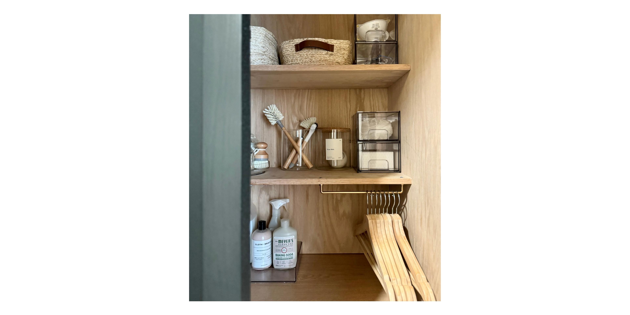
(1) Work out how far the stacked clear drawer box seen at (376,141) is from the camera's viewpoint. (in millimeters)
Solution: 1182
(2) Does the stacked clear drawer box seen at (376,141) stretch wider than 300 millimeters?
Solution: No
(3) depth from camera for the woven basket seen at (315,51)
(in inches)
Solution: 44
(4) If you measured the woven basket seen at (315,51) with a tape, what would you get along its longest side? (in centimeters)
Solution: 25
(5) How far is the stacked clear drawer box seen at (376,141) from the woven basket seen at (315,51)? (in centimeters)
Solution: 38
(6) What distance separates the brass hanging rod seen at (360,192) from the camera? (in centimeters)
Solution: 114
